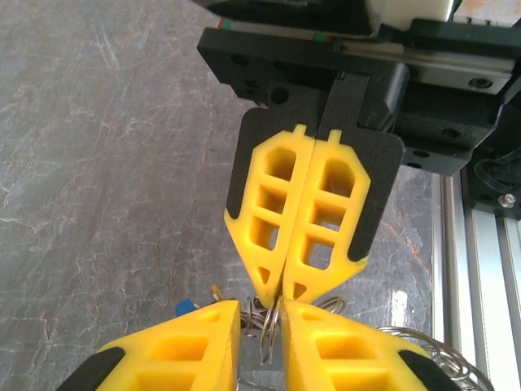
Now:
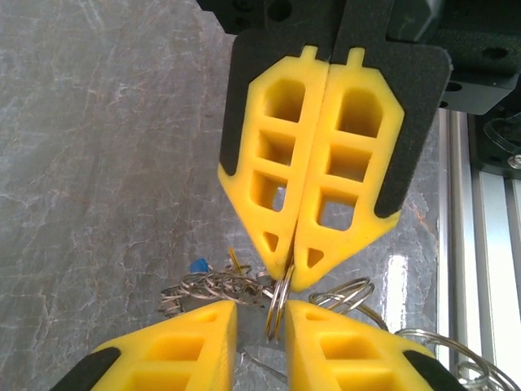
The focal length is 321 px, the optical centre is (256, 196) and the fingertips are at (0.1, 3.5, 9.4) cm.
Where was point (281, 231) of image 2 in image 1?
[272, 267]
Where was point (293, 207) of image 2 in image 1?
[283, 248]
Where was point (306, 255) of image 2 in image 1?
[292, 288]
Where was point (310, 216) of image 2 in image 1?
[296, 256]
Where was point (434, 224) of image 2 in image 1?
[428, 259]
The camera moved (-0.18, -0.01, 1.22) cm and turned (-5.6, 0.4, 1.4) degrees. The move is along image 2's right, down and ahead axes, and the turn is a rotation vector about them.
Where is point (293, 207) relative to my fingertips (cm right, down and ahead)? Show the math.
Match in image 1: (283, 248)
Lens distortion: too large to triangulate
Depth ≈ 9.0 cm
Right of the camera = (x - centre x) * depth / focal length = (293 - 256) * 9.0 / 321 = 1.0 cm
Down from the camera = (y - centre y) * depth / focal length = (207 - 196) * 9.0 / 321 = 0.3 cm
Offset = (right, down, depth) - fingertips = (1.0, 0.3, 9.0) - (0.1, 3.5, 9.4) = (0.9, -3.2, -0.4) cm
Between the fingers? no
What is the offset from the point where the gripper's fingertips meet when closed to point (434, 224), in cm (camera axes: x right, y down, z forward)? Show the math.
Match in image 1: (428, 259)
Lens distortion: small
Without the rotation = (428, 259) rotated by (5.6, -0.4, -1.4) degrees = (424, 223)
Parallax in x = 424 - 434 = -10 px
Pixels from centre = 424 - 256 = 168 px
Depth = (focal length * move right - pixels from centre * move ahead) / parallax = (321 * (-0.18) - 168 * 1.22) / (-10) = (-57.78 - 204.96) / (-10) = -262.74 / (-10) = 26.3 cm
Right of the camera = (x - centre x) * depth / focal length = (434 - 256) * 26.3 / 321 = 14.6 cm
Down from the camera = (y - centre y) * depth / focal length = (224 - 196) * 26.3 / 321 = 2.3 cm
Offset = (right, down, depth) - fingertips = (14.6, 2.3, 26.3) - (0.1, 3.5, 9.4) = (14.5, -1.2, 16.9) cm
Between the fingers? no
